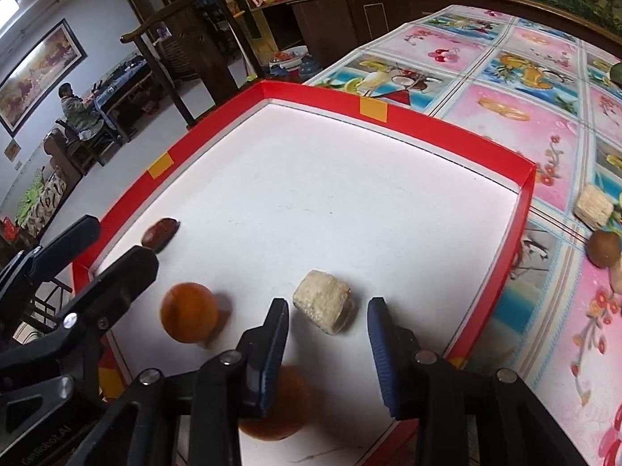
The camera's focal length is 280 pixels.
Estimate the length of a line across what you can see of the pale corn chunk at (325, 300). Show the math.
Physical size: about 2.3 cm
Edges: (310, 322), (341, 280)
Size in pixels = sqrt((341 - 310)^2 + (322 - 280)^2) = 52 px
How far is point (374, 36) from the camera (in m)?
1.153
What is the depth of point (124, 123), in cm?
267.5
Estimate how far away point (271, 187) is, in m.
0.190
